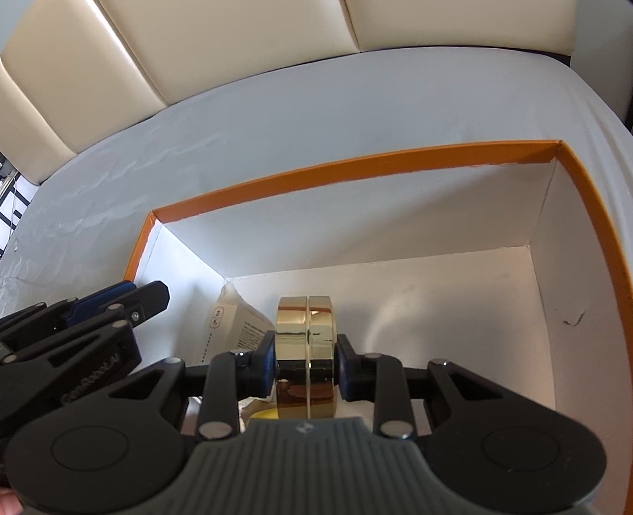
<question>The spot at x=231, y=271 is how far from the camera? [cm] Roughly is fine. Don't use digits.</question>
<answer>Twenty-seven centimetres</answer>
<question>The spot at x=253, y=135 is how far from the camera? [cm] Roughly is fine. Don't use digits.</question>
<answer>Forty centimetres</answer>
<question>The spot at x=285, y=179 is how far from the camera? [cm] Roughly is fine. Don't use digits.</question>
<answer>Seventeen centimetres</answer>
<question>The spot at x=221, y=31 is how far from the camera? [cm] Roughly is fine. Don't use digits.</question>
<answer>Forty-three centimetres</answer>
<question>The spot at x=155, y=383 is how far from the camera? [cm] Roughly is fine. Don't use digits.</question>
<answer>Seven centimetres</answer>
<question>The spot at x=497, y=397 is how far from the camera? [cm] Roughly is fine. Don't use digits.</question>
<answer>Six centimetres</answer>
